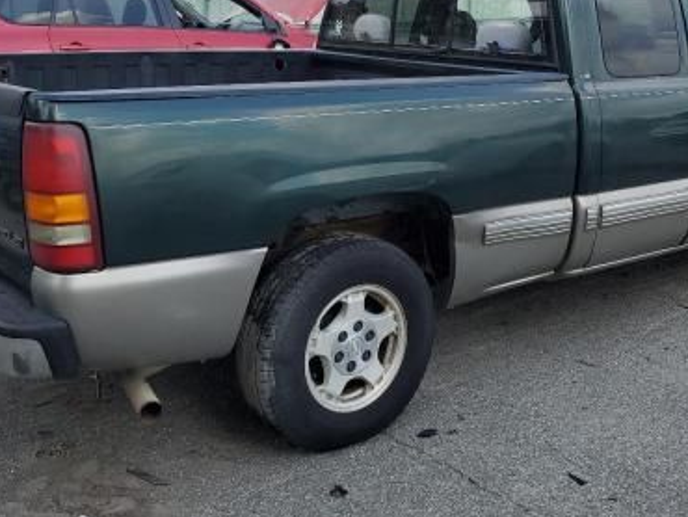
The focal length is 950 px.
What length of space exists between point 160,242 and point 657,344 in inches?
104

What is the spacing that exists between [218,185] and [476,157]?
3.67 ft

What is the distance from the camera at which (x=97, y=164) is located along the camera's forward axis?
2.75 metres

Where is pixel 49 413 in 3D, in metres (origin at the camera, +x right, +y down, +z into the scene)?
(-1.16, 0.61, 3.86)

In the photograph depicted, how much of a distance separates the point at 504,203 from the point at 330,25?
6.67 feet

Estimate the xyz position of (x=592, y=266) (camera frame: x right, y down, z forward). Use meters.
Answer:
(1.12, 0.04, 4.28)

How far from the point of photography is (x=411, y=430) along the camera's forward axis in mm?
3714

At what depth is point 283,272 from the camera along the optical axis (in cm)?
326

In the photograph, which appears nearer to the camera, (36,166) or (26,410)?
(36,166)

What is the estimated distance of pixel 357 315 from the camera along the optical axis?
11.3 feet

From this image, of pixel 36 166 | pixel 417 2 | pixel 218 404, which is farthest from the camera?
pixel 417 2

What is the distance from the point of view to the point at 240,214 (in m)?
3.04

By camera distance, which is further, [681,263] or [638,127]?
[681,263]

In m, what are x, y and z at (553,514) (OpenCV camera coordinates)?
(0.68, 0.82, 3.13)

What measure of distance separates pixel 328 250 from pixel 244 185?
0.44 m

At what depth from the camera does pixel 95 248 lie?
282cm

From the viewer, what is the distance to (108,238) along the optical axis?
9.26 ft

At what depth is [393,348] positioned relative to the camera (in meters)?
3.62

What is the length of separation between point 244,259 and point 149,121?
56 centimetres

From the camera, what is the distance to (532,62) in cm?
410

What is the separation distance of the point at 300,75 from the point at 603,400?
2.42 metres

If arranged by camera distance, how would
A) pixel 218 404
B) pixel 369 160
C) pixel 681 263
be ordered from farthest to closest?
pixel 681 263 → pixel 218 404 → pixel 369 160
